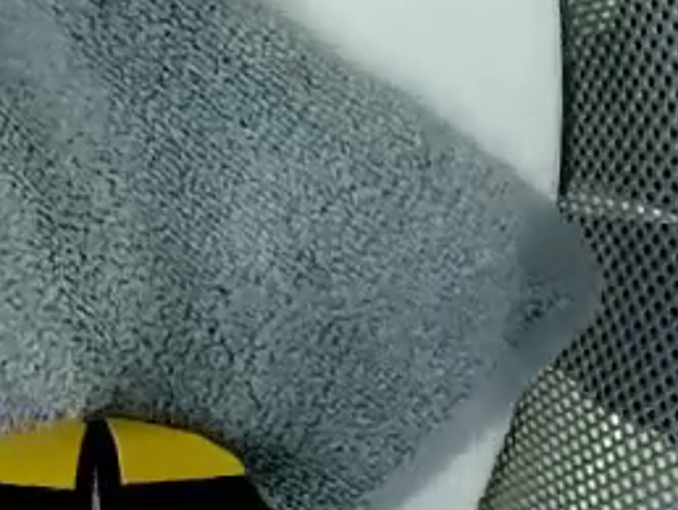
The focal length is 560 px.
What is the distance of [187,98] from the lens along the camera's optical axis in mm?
101

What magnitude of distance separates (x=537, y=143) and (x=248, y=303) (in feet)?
0.224

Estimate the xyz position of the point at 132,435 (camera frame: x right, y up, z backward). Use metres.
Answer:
(-0.036, -0.035, -0.096)

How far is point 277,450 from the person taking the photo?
0.110 metres

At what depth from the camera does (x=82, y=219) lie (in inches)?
4.02

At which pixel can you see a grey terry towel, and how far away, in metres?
[88, 161], 0.101 metres

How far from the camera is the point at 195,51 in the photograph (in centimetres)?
10.0

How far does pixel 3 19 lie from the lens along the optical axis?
96mm

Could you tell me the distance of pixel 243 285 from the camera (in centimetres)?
10.6

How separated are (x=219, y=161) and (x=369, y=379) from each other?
0.171 ft

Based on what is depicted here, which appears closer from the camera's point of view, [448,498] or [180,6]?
[180,6]

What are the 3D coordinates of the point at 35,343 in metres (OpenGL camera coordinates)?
(-0.062, -0.020, -0.104)

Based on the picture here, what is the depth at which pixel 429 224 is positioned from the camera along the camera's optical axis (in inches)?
4.21

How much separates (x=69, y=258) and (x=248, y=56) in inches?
2.14

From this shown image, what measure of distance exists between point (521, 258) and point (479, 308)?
1.3cm

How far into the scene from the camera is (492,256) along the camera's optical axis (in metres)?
0.108
